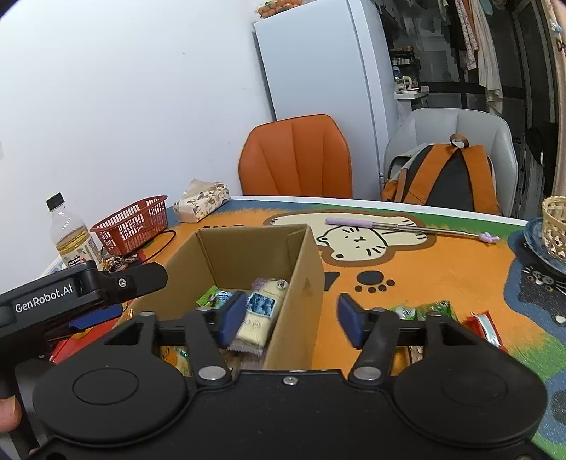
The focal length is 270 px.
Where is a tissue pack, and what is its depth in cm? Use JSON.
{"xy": [203, 200], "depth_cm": 65.9}
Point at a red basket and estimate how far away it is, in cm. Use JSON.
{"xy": [133, 225], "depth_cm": 56.6}
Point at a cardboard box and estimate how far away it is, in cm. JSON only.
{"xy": [248, 269], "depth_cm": 34.6}
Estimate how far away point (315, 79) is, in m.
1.02
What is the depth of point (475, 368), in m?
0.05
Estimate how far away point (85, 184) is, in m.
0.61
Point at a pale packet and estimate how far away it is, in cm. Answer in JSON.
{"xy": [260, 315], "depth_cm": 25.4}
